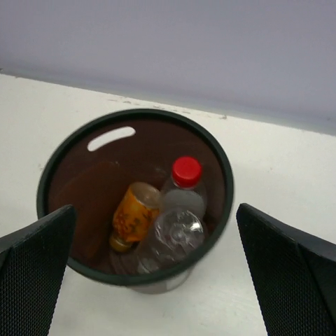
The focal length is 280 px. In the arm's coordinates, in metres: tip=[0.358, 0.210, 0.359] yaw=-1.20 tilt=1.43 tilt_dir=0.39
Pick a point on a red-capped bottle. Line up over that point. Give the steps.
Red-capped bottle: pixel (185, 183)
Where the gripper would land: (169, 266)
Error right in the image: about 0.019 m
Error up in the image: about 0.080 m
Image right, in the arm's axes = (cos(yaw), sin(yaw)) = (cos(-1.20), sin(-1.20)) = (0.362, -0.932)
Image up, in the arm's axes = (-sin(yaw), cos(yaw)) = (0.932, 0.362)
Move = error right * image right + error up * image up = 0.019 * (0.362, -0.932) + 0.080 * (0.932, 0.362) = (0.081, 0.011) m
Goal = tip + move = (0.358, 0.210) + (0.081, 0.011) = (0.439, 0.221) m
Distance to move = sqrt(0.081^2 + 0.011^2) = 0.082 m
Lined up to begin with (within 0.02 m)? 0.082 >= 0.02, so no
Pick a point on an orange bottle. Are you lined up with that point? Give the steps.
Orange bottle: pixel (133, 216)
Where the gripper would land: (169, 266)
Error right in the image: about -0.056 m
Error up in the image: about 0.090 m
Image right, in the arm's axes = (cos(yaw), sin(yaw)) = (cos(-1.20), sin(-1.20)) = (0.362, -0.932)
Image up, in the arm's axes = (-sin(yaw), cos(yaw)) = (0.932, 0.362)
Move = error right * image right + error up * image up = -0.056 * (0.362, -0.932) + 0.090 * (0.932, 0.362) = (0.064, 0.085) m
Goal = tip + move = (0.358, 0.210) + (0.064, 0.085) = (0.422, 0.295) m
Distance to move = sqrt(0.064^2 + 0.085^2) = 0.106 m
Lined up (within 0.02 m)? 0.106 >= 0.02, so no
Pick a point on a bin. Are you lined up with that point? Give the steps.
Bin: pixel (139, 112)
Where the gripper would land: (169, 266)
Error right in the image: about -0.030 m
Error up in the image: about 0.162 m
Image right, in the arm's axes = (cos(yaw), sin(yaw)) = (cos(-1.20), sin(-1.20)) = (0.362, -0.932)
Image up, in the arm's axes = (-sin(yaw), cos(yaw)) = (0.932, 0.362)
Move = error right * image right + error up * image up = -0.030 * (0.362, -0.932) + 0.162 * (0.932, 0.362) = (0.140, 0.087) m
Goal = tip + move = (0.358, 0.210) + (0.140, 0.087) = (0.498, 0.297) m
Distance to move = sqrt(0.140^2 + 0.087^2) = 0.165 m
Lined up (within 0.02 m)? 0.165 >= 0.02, so no
